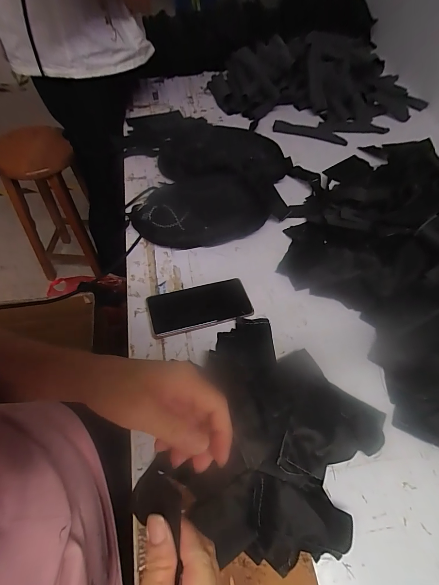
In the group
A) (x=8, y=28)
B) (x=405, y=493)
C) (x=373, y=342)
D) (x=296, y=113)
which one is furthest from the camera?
(x=296, y=113)

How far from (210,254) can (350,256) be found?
0.807 ft

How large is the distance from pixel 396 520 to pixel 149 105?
1.05m

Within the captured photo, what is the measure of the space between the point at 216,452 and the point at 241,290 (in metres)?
0.31

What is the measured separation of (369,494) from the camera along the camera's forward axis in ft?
1.14

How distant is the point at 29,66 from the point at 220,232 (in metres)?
0.59

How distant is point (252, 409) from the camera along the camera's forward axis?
0.36 m

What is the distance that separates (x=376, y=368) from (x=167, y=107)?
871 millimetres

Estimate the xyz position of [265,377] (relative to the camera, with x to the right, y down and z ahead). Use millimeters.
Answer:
(59, 115, 391)

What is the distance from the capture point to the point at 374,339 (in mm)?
465

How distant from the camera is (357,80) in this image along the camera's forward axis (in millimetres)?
861

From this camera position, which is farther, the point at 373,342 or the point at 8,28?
the point at 8,28

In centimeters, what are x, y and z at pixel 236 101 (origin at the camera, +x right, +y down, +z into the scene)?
(4.1, -51.9, 83.6)

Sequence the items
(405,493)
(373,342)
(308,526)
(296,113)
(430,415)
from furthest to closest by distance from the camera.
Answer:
(296,113)
(373,342)
(430,415)
(405,493)
(308,526)

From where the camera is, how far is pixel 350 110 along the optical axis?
860 millimetres

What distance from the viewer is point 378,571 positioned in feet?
1.01

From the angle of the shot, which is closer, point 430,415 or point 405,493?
point 405,493

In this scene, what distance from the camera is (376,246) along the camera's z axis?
0.54 m

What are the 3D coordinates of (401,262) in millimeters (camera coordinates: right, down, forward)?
(297, -47, 510)

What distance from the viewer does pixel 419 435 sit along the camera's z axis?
0.38 meters

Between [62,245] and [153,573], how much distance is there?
66.33 inches

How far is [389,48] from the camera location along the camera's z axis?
1.13 m

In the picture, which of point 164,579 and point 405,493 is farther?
point 405,493
